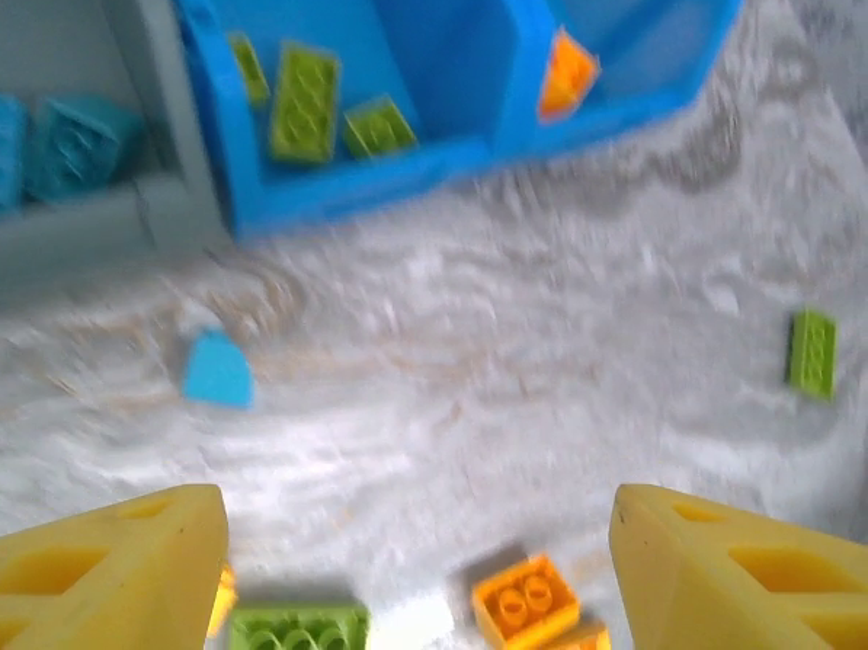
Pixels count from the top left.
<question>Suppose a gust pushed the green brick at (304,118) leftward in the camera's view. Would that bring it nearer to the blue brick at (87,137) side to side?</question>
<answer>Yes.</answer>
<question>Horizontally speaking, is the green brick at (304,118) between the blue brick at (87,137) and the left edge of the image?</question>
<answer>No.</answer>
